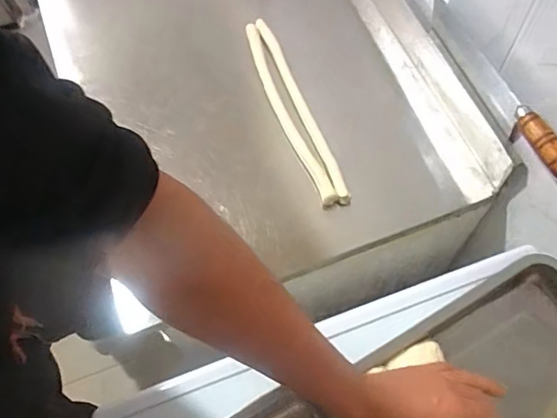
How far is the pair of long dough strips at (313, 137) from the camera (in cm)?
81.6
